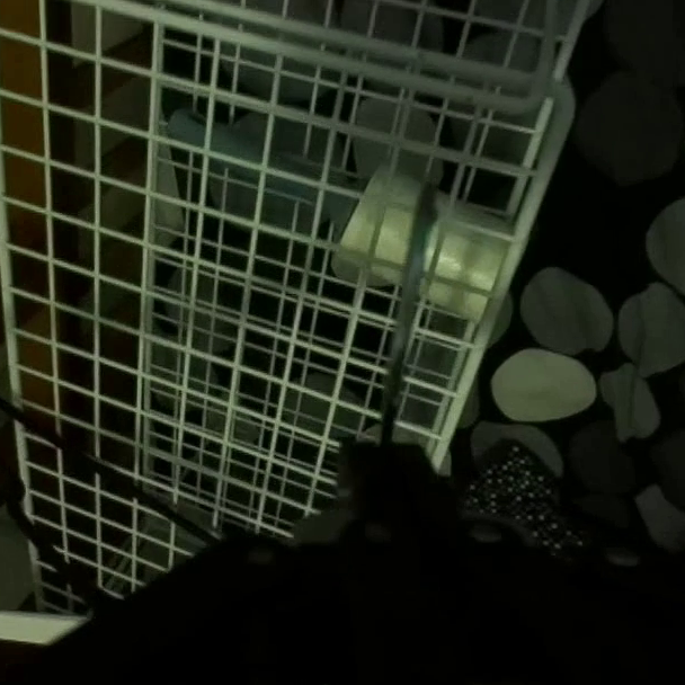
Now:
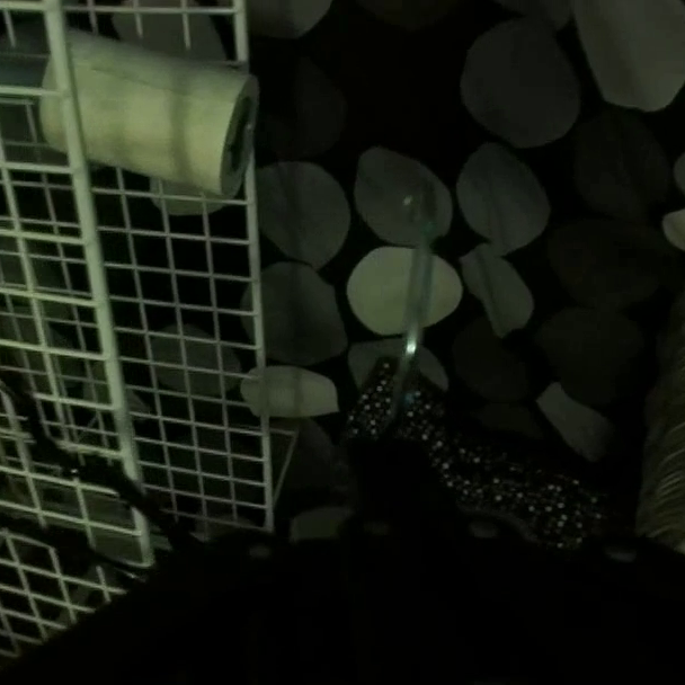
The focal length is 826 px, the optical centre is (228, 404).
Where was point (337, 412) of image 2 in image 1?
[451, 477]
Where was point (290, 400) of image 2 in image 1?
hidden
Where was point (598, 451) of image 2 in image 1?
[678, 547]
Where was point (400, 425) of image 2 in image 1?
[519, 502]
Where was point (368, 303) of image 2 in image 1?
[509, 392]
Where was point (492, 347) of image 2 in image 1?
[611, 448]
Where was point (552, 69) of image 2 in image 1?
out of view
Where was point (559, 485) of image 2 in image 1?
hidden
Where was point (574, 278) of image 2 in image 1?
out of view
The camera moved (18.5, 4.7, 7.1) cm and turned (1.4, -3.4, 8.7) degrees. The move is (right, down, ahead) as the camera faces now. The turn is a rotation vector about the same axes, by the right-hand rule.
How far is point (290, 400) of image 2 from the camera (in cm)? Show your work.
Same point in image 1: hidden, so can't triangulate
Estimated depth ≈ 79.2 cm
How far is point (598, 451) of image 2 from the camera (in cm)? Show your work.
Same point in image 1: (678, 547)
Lens distortion: small
Without the rotation = (678, 547) rotated by (-1.4, 3.4, -8.7) degrees = (764, 497)
Shift in x = 764 - 598 = 166 px
Pixels from centre = 764 - 228 = 536 px
Depth = (focal length * move right - pixels from centre * move ahead) / shift = (826 * 18.5 - 536 * 7.1) / 166 = (15281 - 3805.6) / 166 = 11475.4 / 166 = 69.1 cm
